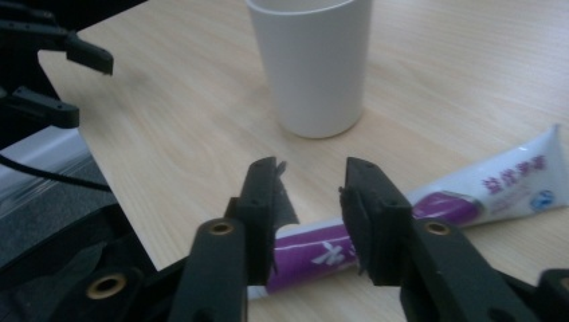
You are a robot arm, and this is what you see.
Q: I need to know: is the point at column 340, row 42 nearer the camera than the point at column 455, row 121 is?
A: No
B: Yes
A: B: Yes
Q: Say the depth of the point at column 192, row 148.
A: 5.6 inches
B: 9.4 inches
A: B: 9.4 inches
Q: In this image, which is closer: the white-and-purple toothpaste tube near column 469, row 192 or the point at column 520, row 121?
A: the white-and-purple toothpaste tube near column 469, row 192
B: the point at column 520, row 121
A: A: the white-and-purple toothpaste tube near column 469, row 192
Q: does the point at column 297, row 38 sit closer to the lens than the point at column 146, row 43 does
A: No
B: Yes
A: B: Yes
